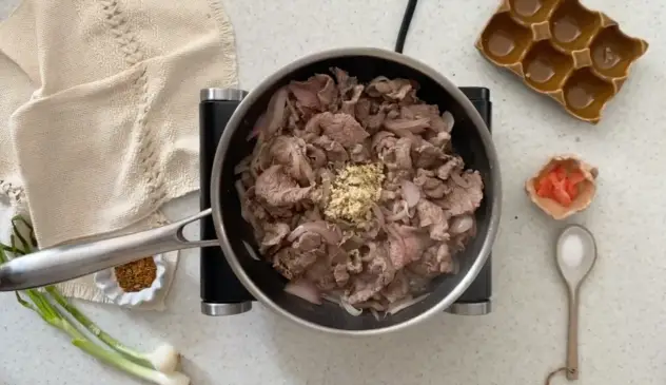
Question: Tell me the distance from the camera to the black induction cooktop near (214,260).
Answer: Roughly 1.107 meters.

Question: Estimate the camera's range to the pot rim near (382,56).
Answer: Roughly 1.041 meters.

Question: does the small ceramic dish near (581,188) sit further than 2.5 meters away from the lens
Yes or no?
Answer: No.

Question: Range to the spot at pixel (488,52)?
Answer: Roughly 1.208 meters.

Question: How far is it from the black induction cooktop near (214,260) over to the pot rim near (382,56)?
Answer: Roughly 0.261 meters.

Question: Using depth, how far is the small ceramic dish near (581,188) from the spot at pixel (75,185)?
Answer: Roughly 0.549 meters.

Question: The spot at pixel (356,267) and the spot at pixel (488,52): distance?
Answer: Roughly 0.293 meters.

